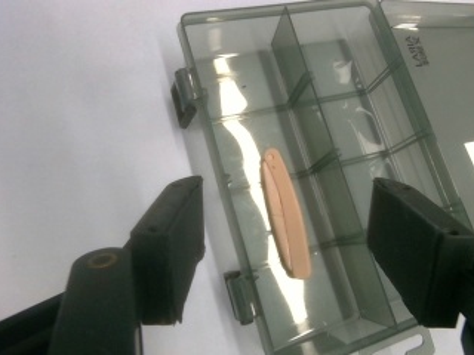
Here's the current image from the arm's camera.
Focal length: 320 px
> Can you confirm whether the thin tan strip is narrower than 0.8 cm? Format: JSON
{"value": false}
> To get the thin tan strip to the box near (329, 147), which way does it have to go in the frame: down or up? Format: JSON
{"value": "up"}
